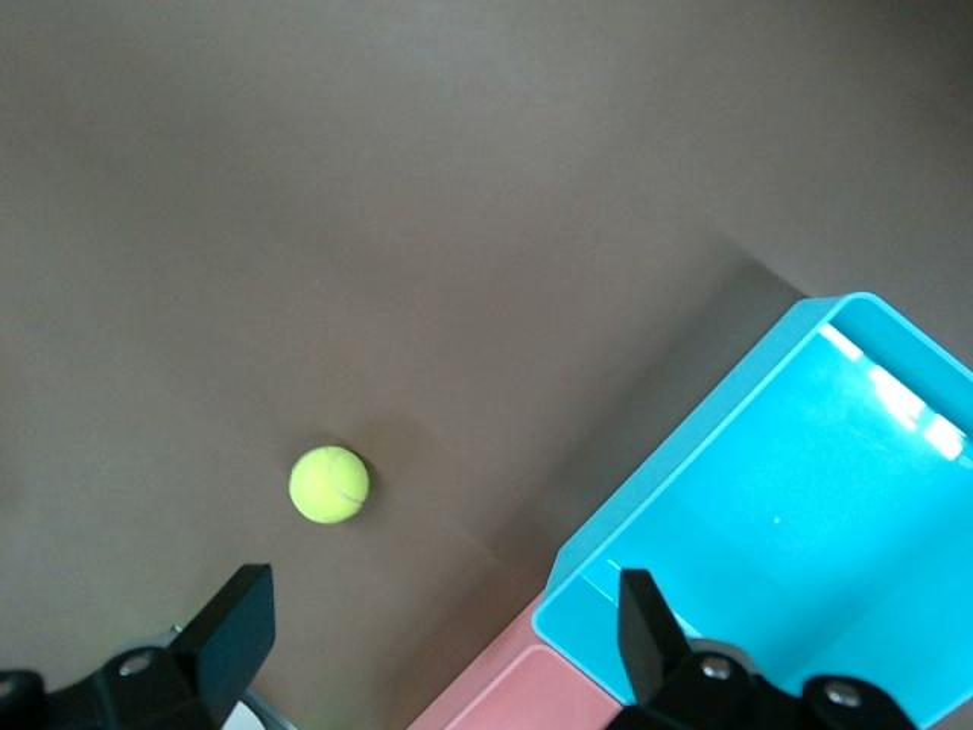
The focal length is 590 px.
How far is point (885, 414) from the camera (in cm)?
44.7
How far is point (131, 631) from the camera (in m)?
0.63
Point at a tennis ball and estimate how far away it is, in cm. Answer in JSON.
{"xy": [329, 485], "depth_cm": 49.3}
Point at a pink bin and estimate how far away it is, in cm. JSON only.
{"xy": [517, 692], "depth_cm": 54.3}
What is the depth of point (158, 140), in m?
0.51
